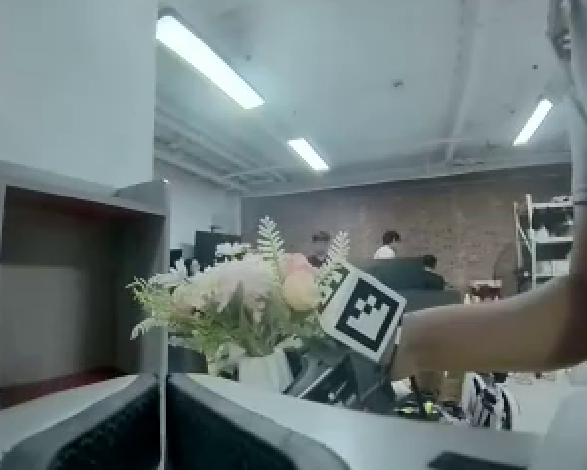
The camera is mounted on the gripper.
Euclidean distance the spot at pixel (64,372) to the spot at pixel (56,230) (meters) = 0.23
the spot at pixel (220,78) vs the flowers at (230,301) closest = flowers at (230,301)
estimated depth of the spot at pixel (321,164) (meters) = 3.96
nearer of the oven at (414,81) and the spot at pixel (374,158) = No oven in this image.
